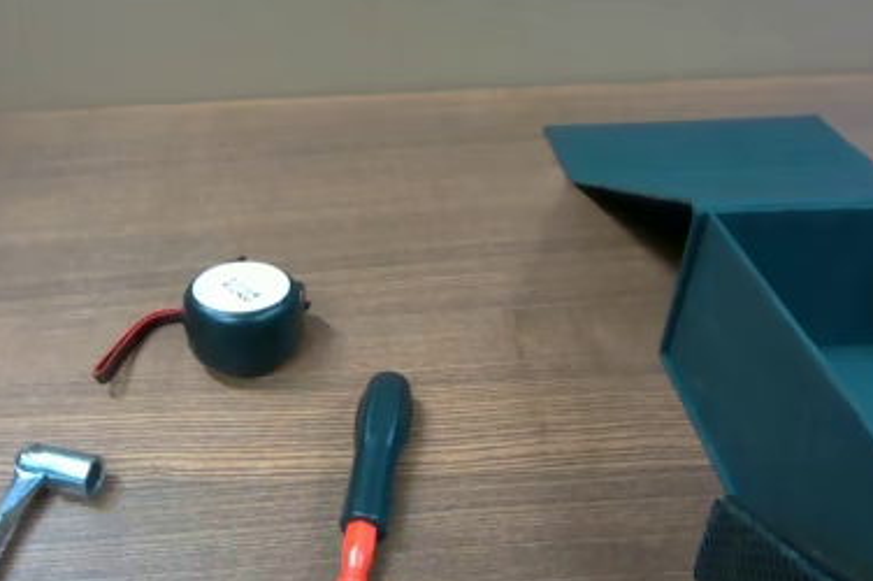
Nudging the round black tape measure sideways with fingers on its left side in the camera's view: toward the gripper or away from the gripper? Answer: toward the gripper
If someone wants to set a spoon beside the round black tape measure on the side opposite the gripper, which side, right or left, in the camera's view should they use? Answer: left
